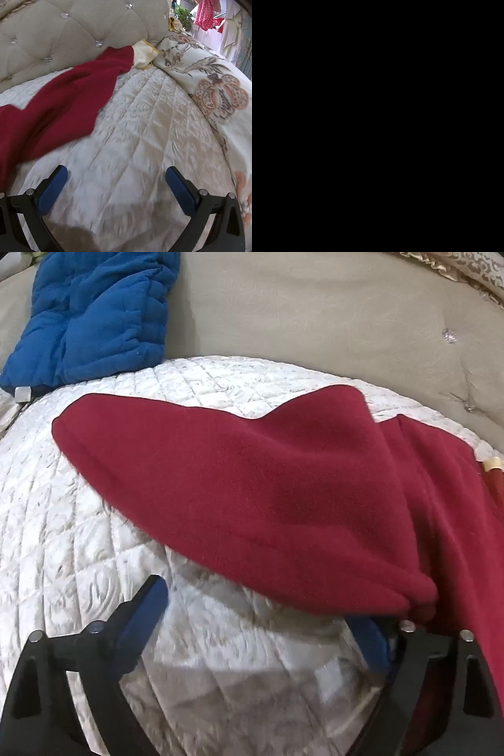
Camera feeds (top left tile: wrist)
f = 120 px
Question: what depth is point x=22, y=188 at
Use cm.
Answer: 8.4 centimetres

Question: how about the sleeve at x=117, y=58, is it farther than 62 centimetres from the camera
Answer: No

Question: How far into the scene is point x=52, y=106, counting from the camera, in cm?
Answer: 12.1 centimetres

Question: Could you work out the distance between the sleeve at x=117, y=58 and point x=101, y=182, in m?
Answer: 0.259 metres

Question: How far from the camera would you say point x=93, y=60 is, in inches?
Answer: 11.8 inches

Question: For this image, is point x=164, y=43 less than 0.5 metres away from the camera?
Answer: Yes

